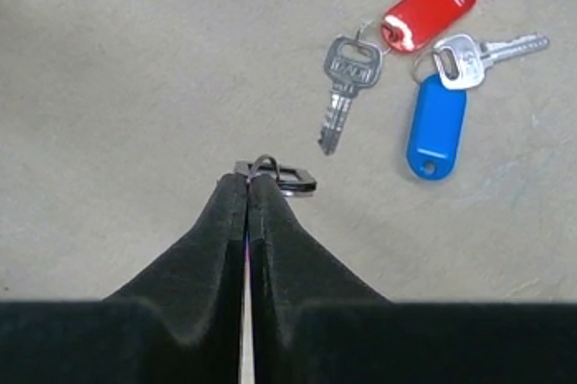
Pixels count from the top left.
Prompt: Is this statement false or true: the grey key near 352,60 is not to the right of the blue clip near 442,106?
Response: true

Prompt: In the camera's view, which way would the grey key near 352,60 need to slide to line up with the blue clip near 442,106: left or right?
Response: right

